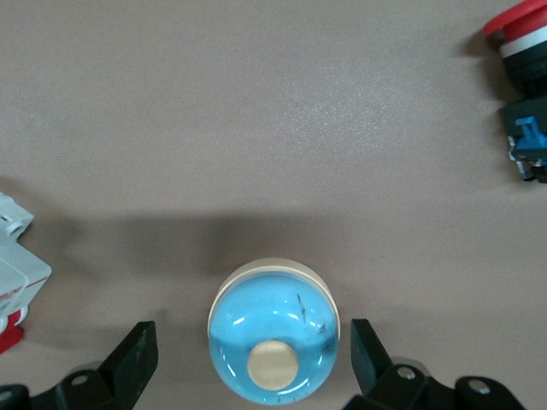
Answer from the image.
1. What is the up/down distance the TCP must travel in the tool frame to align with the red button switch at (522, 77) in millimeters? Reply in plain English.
Viewed through the wrist-mounted camera, the red button switch at (522, 77) is displaced vertically from the gripper's boresight by 117mm up.
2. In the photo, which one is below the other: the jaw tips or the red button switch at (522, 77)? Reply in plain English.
In the photo, the jaw tips are below the red button switch at (522, 77).
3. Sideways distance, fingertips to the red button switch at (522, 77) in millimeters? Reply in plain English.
Measured sideways from the fingers, the position of the red button switch at (522, 77) is 117mm to the right.
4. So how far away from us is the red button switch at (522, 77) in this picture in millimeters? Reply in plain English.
In camera coordinates, the red button switch at (522, 77) has a depth of 140mm.
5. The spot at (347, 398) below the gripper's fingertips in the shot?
Yes.
